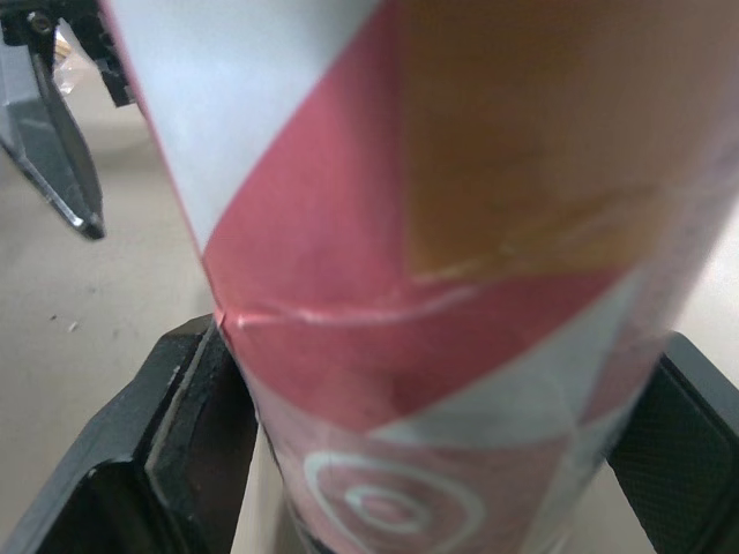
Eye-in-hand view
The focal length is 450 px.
Operator: How far from the camera would you say the spot at (51, 150) is?
Robot: 0.096 m
Operator: What is the distance between the camera and the spot at (111, 341)?
Robot: 0.128 m
Operator: What depth does the camera see the spot at (80, 322) at?
Robot: 0.134 m
Operator: Distance of the spot at (703, 377) from the lens?
Robot: 0.064 m
Operator: Give me the depth of the spot at (234, 480).
Robot: 0.069 m
Operator: Taking 0.1 m as the threshold, is the spot at (89, 442) beyond it from the camera?
Robot: no
